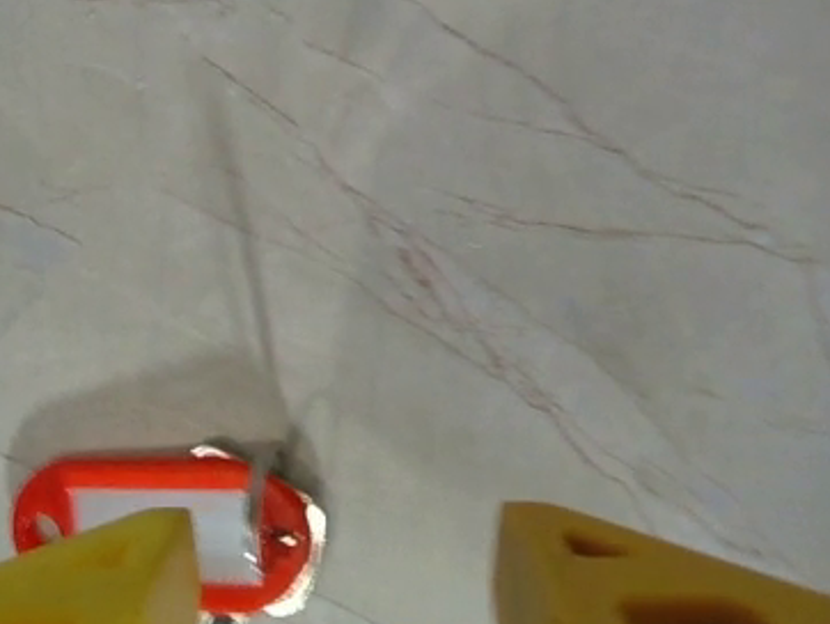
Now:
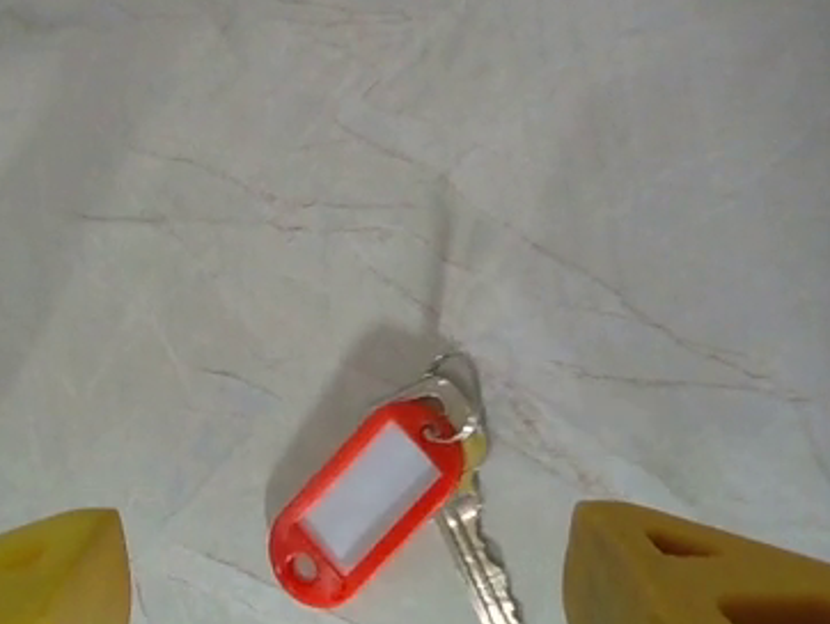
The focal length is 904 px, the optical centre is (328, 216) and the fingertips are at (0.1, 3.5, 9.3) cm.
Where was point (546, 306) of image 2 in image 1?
[458, 117]
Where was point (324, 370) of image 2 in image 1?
[139, 204]
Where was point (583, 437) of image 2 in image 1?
[500, 305]
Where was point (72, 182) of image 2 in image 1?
out of view
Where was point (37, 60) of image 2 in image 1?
out of view
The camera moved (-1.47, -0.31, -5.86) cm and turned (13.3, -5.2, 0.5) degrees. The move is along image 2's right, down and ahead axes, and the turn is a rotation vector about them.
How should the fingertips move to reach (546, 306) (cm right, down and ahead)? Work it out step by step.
Match in image 1: (458, 117)
Lens distortion: small
Without the rotation = (458, 117) rotated by (-13.3, 5.2, -0.5) degrees = (544, 327)
Parallax in y = 327 − 306 = 21 px
Pixels from centre = 327 − 216 = 111 px
Depth = (focal length × move down − pixels from centre × move ahead) ÷ parallax = (904 × (-0.31) − 111 × (-5.86)) ÷ 21 = (-280.24 − (-650.46)) ÷ 21 = 370.22 ÷ 21 = 17.6 cm
Right of the camera = (x − centre x) × depth ÷ focal length = (546 − 328) × 17.6 ÷ 904 = 4.2 cm
Down from the camera = (y − centre y) × depth ÷ focal length = (306 − 216) × 17.6 ÷ 904 = 1.8 cm
Offset = (right, down, depth) − fingertips = (4.2, 1.8, 17.6) − (0.1, 3.5, 9.3) = (4.1, -1.7, 8.3) cm
Between the fingers? no
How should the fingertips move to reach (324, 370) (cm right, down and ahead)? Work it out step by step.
Match in image 1: (139, 204)
Lens distortion: small
Without the rotation = (139, 204) rotated by (-13.3, 5.2, -0.5) degrees = (221, 417)
Parallax in x = 221 − 324 = -103 px
Pixels from centre = 221 − 328 = -107 px
Depth = (focal length × move right − pixels from centre × move ahead) ÷ parallax = (904 × (-1.47) − (-107) × (-5.86)) ÷ (-103) = (-1328.88 − 627.02) ÷ (-103) = -1955.9 ÷ (-103) = 19.0 cm
Right of the camera = (x − centre x) × depth ÷ focal length = (324 − 328) × 19.0 ÷ 904 = -0.1 cm
Down from the camera = (y − centre y) × depth ÷ focal length = (370 − 216) × 19.0 ÷ 904 = 3.2 cm
Offset = (right, down, depth) − fingertips = (-0.1, 3.2, 19.0) − (0.1, 3.5, 9.3) = (-0.2, -0.3, 9.7) cm
Between the fingers? no
